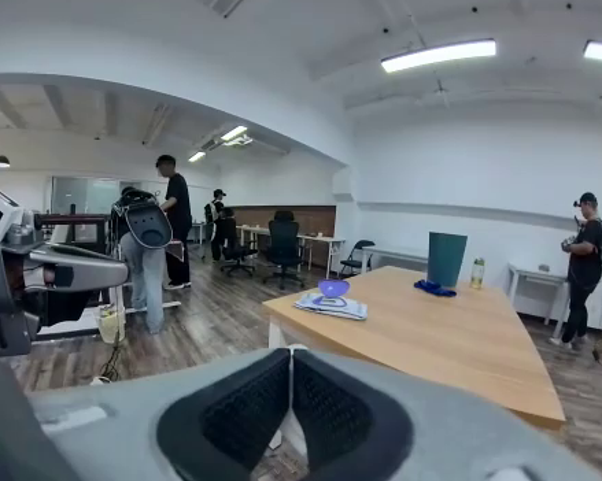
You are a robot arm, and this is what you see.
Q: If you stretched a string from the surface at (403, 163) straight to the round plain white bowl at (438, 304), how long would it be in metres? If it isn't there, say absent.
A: absent
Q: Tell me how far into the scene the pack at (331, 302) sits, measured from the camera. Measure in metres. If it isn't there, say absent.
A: 0.64 m
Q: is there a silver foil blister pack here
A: no
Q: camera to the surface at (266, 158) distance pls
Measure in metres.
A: 5.48 m
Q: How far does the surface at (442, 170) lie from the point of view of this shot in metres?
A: 2.75 m
